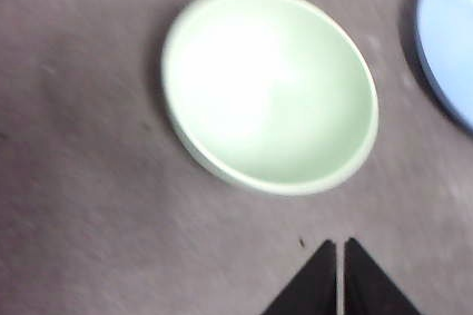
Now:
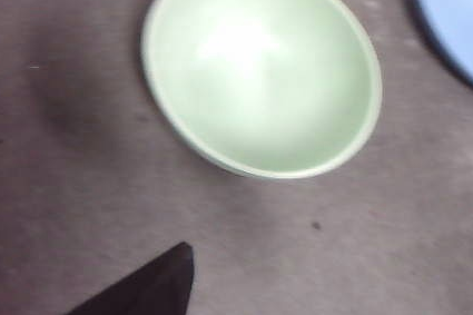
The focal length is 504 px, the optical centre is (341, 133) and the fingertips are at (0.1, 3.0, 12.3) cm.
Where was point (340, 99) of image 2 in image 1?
[339, 124]
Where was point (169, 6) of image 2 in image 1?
[190, 24]
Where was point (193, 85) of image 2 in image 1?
[203, 100]
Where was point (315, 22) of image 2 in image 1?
[324, 53]
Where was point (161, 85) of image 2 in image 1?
[175, 95]
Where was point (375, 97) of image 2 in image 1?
[374, 125]
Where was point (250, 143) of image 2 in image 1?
[251, 156]
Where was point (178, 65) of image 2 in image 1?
[192, 79]
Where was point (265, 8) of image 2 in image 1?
[280, 37]
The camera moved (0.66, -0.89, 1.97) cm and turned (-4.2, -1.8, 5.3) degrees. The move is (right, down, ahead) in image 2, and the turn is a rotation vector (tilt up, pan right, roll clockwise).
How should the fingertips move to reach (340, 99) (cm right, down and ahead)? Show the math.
In image 1: (339, 124)
Lens distortion: small, but there's too little parallax to triangulate reliably
Depth by eye ≈ 32.6 cm
Right of the camera = (x − centre x) × depth ÷ focal length = (340 − 341) × 32.6 ÷ 504 = -0.1 cm
Down from the camera = (y − centre y) × depth ÷ focal length = (99 − 133) × 32.6 ÷ 504 = -2.2 cm
Offset = (right, down, depth) − fingertips = (-0.1, -2.2, 32.6) − (0.1, 3.0, 12.3) = (-0.2, -5.2, 20.3) cm
Is that point where the fingertips would close? no
